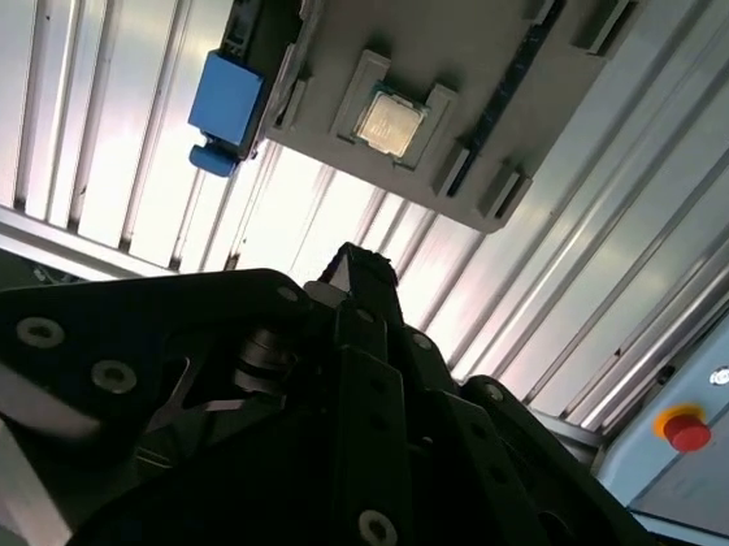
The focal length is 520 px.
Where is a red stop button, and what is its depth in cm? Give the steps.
Pixel: (688, 434)
Edges: (671, 446), (701, 420)
Span in the image = √((701 − 671)² + (446 − 420)²) = 40 px
True span ≈ 2.9 cm
Distance from the camera = focal length × true span ÷ span in the image = 520 × 2.9 ÷ 40 = 37.7 cm
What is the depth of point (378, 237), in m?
0.382
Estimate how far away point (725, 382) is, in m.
0.386
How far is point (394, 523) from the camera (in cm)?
6.7
